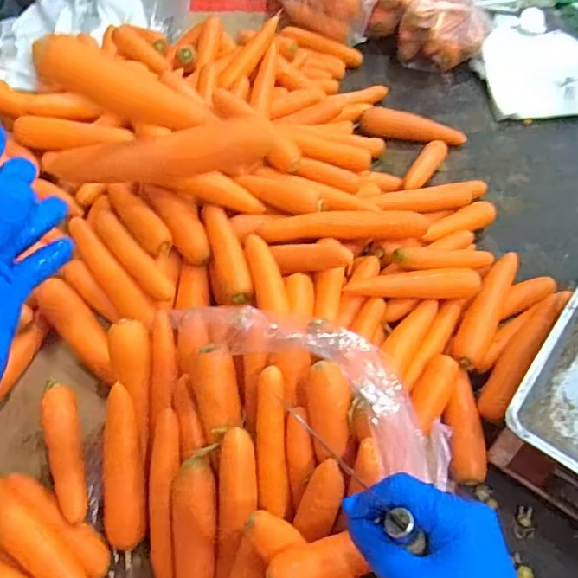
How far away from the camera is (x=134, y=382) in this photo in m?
0.505

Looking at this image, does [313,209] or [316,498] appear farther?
[313,209]

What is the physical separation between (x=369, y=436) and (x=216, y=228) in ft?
1.054

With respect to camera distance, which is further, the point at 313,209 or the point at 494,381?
the point at 313,209

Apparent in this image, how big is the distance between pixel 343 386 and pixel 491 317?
0.845ft

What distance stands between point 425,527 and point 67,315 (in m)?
0.435

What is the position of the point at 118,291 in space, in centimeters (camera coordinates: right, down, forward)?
(-19.8, 0.3, 60.6)

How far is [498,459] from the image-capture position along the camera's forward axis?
51.8cm

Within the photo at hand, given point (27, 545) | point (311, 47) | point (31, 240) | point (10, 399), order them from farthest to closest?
point (311, 47) > point (10, 399) > point (27, 545) > point (31, 240)

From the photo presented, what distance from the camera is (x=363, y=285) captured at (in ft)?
1.935

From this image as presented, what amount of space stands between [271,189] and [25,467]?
1.335 ft

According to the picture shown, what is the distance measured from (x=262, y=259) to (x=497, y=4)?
2.285 feet

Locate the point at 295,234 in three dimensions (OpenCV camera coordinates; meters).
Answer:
(0.008, -0.065, 0.622)

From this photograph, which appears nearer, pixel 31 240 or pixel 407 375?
pixel 31 240

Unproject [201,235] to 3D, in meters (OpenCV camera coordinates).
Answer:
(-0.105, -0.063, 0.624)

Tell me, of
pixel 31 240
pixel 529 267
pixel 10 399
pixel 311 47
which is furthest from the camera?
pixel 311 47

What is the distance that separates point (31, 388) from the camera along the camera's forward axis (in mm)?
584

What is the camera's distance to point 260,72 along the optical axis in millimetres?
763

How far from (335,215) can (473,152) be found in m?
0.314

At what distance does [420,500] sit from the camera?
1.004 feet

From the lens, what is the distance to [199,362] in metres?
0.458

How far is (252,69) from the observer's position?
2.484 feet

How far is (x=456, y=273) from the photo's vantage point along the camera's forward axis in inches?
23.28
